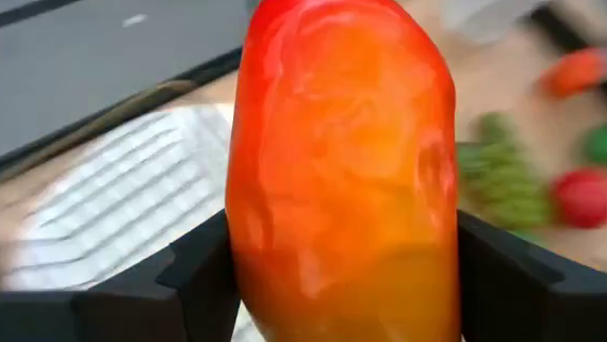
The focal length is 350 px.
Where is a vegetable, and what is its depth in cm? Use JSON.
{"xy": [342, 194], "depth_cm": 7.0}
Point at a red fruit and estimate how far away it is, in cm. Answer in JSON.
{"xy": [585, 191], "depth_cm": 42.7}
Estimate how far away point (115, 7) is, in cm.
145.7
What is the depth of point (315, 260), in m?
0.07
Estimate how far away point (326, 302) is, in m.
0.07
